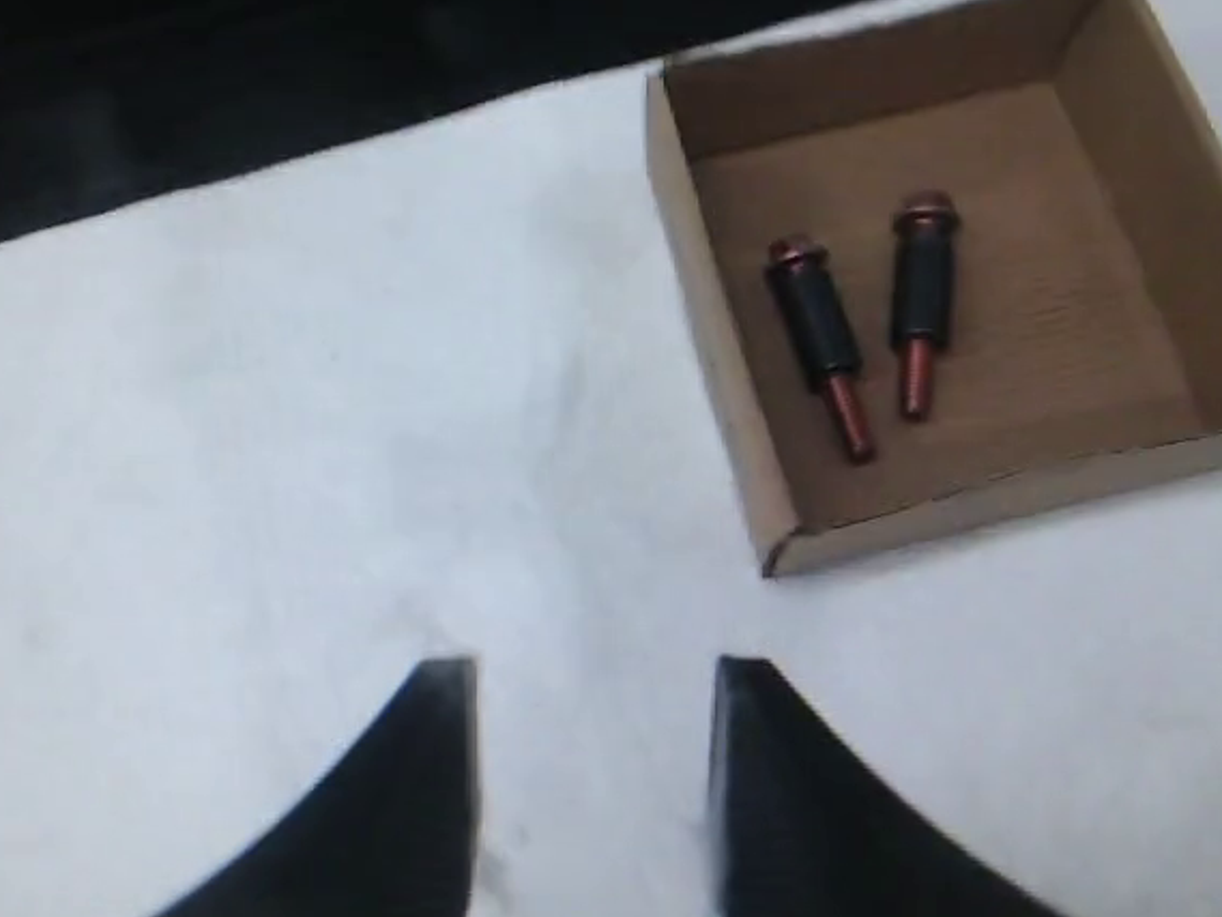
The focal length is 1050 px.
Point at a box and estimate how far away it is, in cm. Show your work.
Pixel: (707, 288)
Opposite edges: (911, 18), (1036, 514)
Apparent size = √((1036 - 911)² + (514 - 18)²) = 512 px
Physical size ≈ 14.8 cm
Distance from the camera = focal length × physical size / apparent size = 1050 × 14.8 / 512 = 30.4 cm
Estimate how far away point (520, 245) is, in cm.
35.5
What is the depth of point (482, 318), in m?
0.348
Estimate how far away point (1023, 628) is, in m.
0.302
